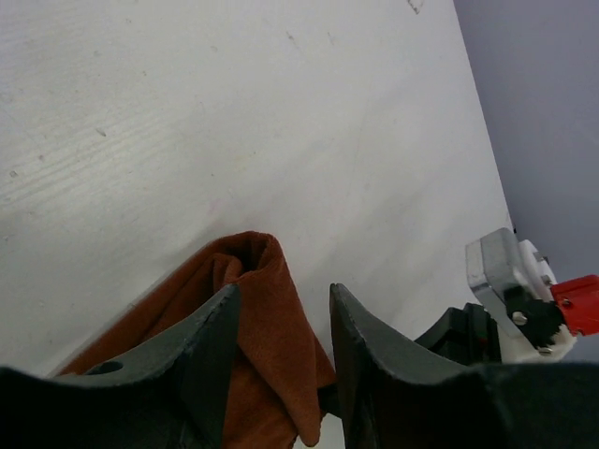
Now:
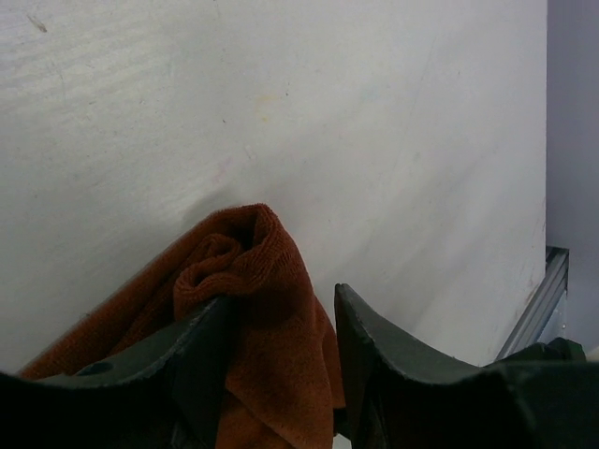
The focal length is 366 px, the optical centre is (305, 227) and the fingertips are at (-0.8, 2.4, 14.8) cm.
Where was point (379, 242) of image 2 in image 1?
[343, 254]
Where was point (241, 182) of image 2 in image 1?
[227, 214]
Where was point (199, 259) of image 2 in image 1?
[207, 271]
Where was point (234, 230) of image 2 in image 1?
[230, 250]
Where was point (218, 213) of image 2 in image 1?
[218, 240]
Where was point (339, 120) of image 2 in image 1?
[296, 166]
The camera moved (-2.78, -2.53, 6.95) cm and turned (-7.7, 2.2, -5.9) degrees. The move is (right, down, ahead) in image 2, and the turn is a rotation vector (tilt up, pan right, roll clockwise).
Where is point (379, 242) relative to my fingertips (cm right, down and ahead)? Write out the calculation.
Match in image 1: (343, 254)
Lens distortion: small
Without the rotation = (343, 254) rotated by (7.7, -2.2, 5.9) degrees = (328, 208)
Parallax in x = 328 − 379 = -51 px
Pixels from centre = 328 − 305 = 23 px
Depth = (focal length × move right − pixels from centre × move ahead) / parallax = (366 × (-2.78) − 23 × 6.95) / (-51) = (-1017.48 − 159.85) / (-51) = -1177.33 / (-51) = 23.1 cm
Right of the camera = (x − centre x) × depth / focal length = (379 − 305) × 23.1 / 366 = 4.7 cm
Down from the camera = (y − centre y) × depth / focal length = (242 − 227) × 23.1 / 366 = 0.9 cm
From the fingertips = (right, down, depth) − fingertips = (4.7, 0.9, 23.1) − (-0.8, 2.4, 14.8) = (5.5, -1.5, 8.3) cm
Would the fingertips close on that exact spot? no
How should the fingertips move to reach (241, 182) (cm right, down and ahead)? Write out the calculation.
Match in image 1: (227, 214)
Lens distortion: small
Without the rotation = (227, 214) rotated by (7.7, -2.2, 5.9) degrees = (215, 155)
Parallax in y = 155 − 182 = -27 px
Pixels from centre = 155 − 227 = -72 px
Depth = (focal length × move down − pixels from centre × move ahead) / parallax = (366 × (-2.53) − (-72) × 6.95) / (-27) = (-925.98 − (-500.4)) / (-27) = -425.58 / (-27) = 15.8 cm
Right of the camera = (x − centre x) × depth / focal length = (241 − 305) × 15.8 / 366 = -2.8 cm
Down from the camera = (y − centre y) × depth / focal length = (182 − 227) × 15.8 / 366 = -1.9 cm
From the fingertips = (right, down, depth) − fingertips = (-2.8, -1.9, 15.8) − (-0.8, 2.4, 14.8) = (-2.0, -4.3, 1.0) cm
Would the fingertips close on that exact spot? no
